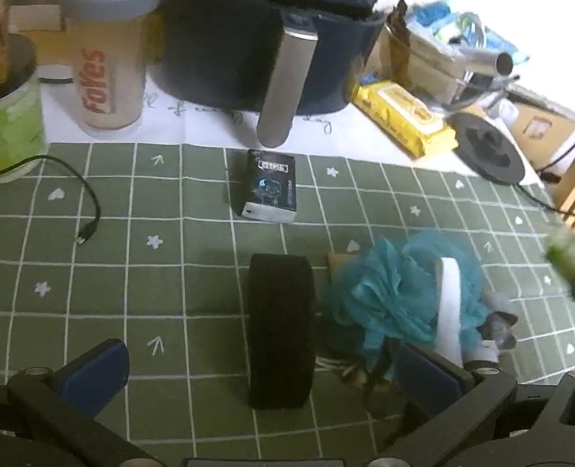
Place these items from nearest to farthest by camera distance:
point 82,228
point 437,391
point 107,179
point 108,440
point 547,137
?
point 108,440 < point 437,391 < point 82,228 < point 107,179 < point 547,137

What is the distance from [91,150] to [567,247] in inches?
17.74

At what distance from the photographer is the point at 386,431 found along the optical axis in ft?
1.054

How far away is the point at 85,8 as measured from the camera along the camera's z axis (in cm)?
27.7

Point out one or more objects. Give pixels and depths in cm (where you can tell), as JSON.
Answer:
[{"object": "black elastic band", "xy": [282, 329]}, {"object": "dark box", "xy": [267, 187], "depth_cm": 39.8}, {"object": "teal mesh bath sponge", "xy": [404, 295]}]

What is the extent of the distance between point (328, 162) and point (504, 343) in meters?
0.285

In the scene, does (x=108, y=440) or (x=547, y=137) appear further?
(x=547, y=137)

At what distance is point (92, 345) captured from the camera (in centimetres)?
29.2

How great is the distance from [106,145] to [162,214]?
109 mm

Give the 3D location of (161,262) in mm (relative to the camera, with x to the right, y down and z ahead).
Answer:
(-108, 24, 352)

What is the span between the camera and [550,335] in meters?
0.437

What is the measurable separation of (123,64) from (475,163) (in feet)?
1.569

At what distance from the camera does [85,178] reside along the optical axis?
1.238ft

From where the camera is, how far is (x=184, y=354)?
1.024 ft

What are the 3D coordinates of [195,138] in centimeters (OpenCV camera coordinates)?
(-10.0, -10.5, 44.7)

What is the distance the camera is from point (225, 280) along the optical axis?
1.179 feet

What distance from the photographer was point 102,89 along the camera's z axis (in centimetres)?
35.5

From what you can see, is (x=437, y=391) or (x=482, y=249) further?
(x=482, y=249)
